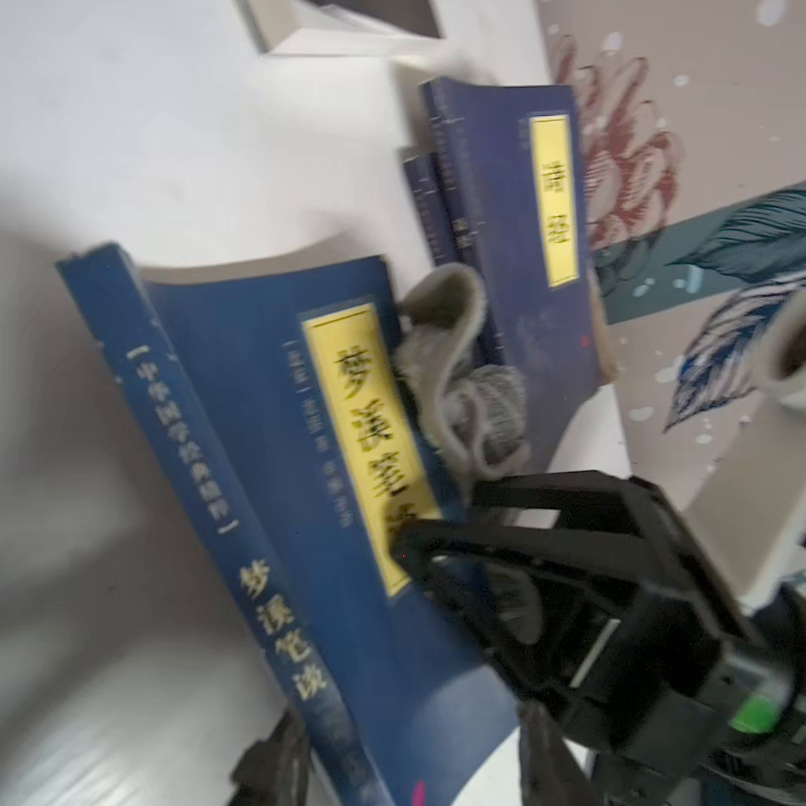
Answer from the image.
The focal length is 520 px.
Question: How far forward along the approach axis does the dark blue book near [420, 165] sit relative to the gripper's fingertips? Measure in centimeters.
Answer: About 20.7 cm.

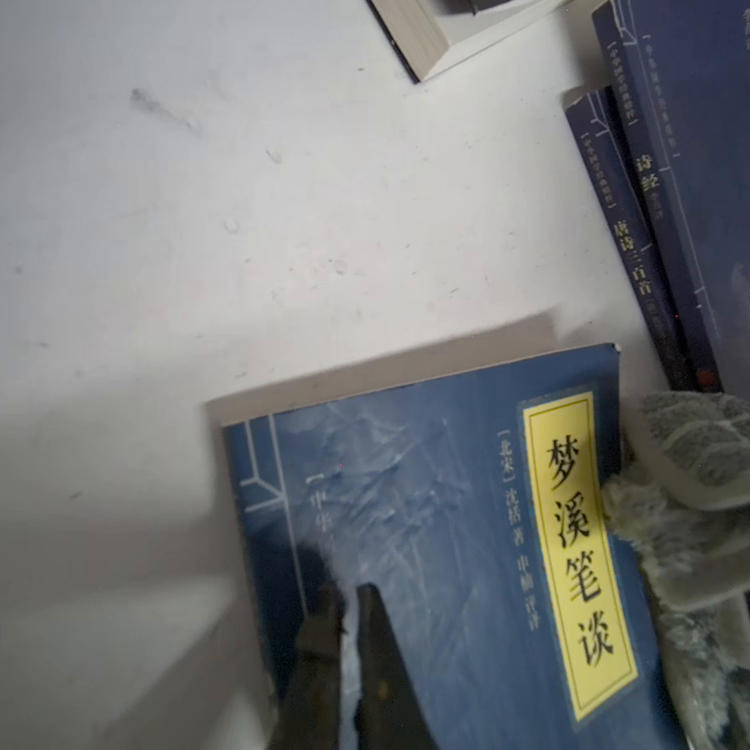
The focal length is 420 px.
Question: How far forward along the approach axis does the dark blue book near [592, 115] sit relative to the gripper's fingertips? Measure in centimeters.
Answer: About 14.0 cm.

